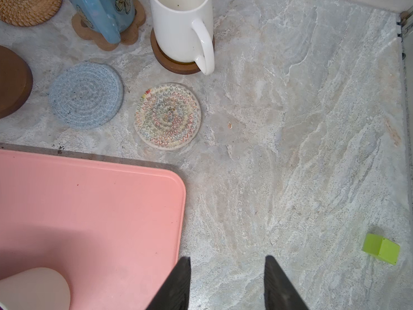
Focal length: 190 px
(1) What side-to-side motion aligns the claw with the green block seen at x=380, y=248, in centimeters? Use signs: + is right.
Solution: +24.3
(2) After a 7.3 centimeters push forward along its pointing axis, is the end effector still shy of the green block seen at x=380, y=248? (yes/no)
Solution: Yes
